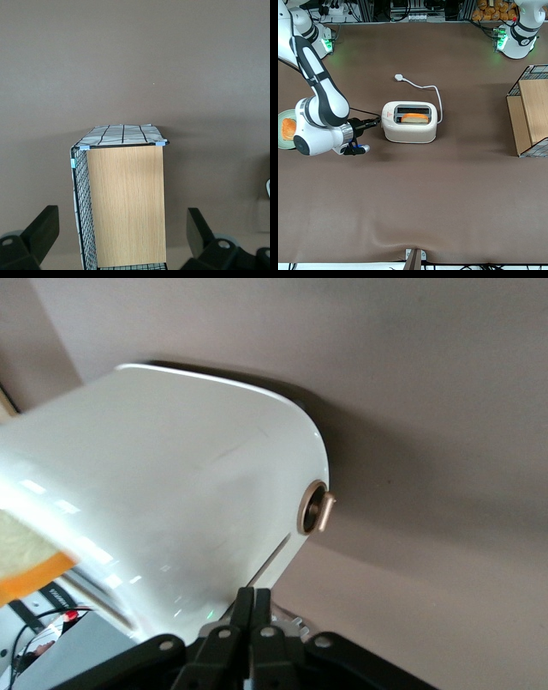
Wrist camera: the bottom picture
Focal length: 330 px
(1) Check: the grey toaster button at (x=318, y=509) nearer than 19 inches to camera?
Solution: Yes.
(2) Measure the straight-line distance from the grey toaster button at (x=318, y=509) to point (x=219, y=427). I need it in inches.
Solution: About 3.4 inches apart.
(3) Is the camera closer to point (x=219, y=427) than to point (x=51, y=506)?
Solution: No.
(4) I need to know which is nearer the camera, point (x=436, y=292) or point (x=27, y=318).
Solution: Point (x=436, y=292) is the nearer one.
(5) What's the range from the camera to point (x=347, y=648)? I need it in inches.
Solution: The depth is 3.9 inches.
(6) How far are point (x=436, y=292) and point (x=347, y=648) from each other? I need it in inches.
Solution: My estimate is 6.4 inches.
